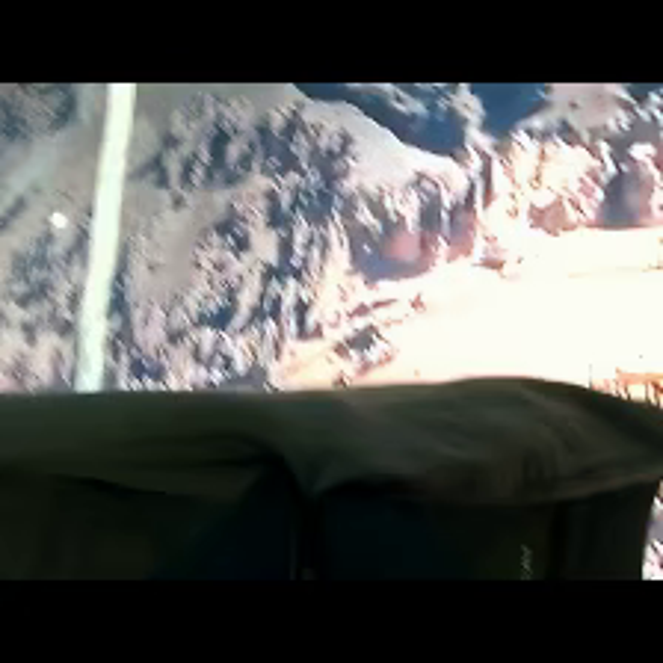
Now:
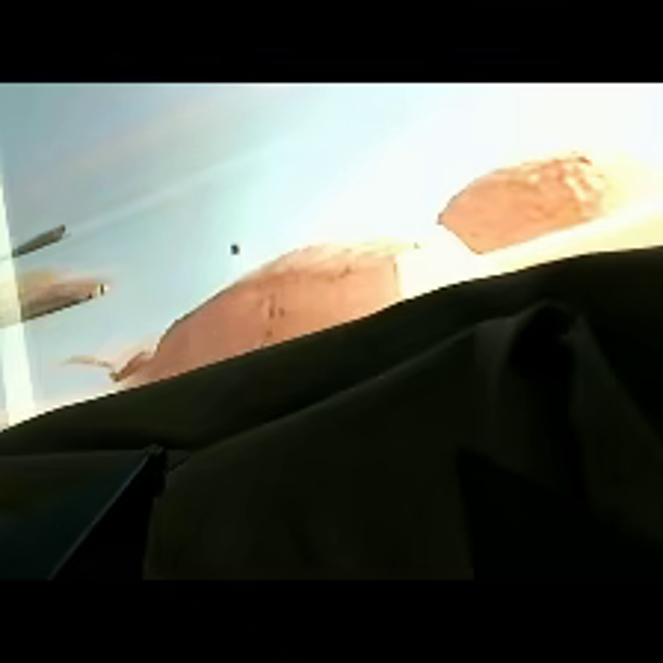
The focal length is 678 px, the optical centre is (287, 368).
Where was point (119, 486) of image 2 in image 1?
on the gripper
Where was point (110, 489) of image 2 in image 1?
on the gripper
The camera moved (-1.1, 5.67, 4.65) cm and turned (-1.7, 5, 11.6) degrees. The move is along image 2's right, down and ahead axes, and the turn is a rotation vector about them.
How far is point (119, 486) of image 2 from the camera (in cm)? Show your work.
Match in image 1: it moves with the camera, so can't triangulate
Depth ≈ 13.9 cm
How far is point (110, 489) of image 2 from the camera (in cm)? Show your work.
Match in image 1: it moves with the camera, so can't triangulate
Depth ≈ 13.7 cm
